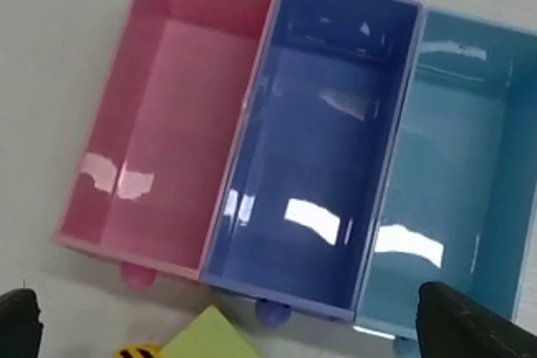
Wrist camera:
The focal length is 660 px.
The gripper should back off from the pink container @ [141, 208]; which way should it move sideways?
Right
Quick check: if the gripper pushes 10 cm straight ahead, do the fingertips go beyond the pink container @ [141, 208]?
No
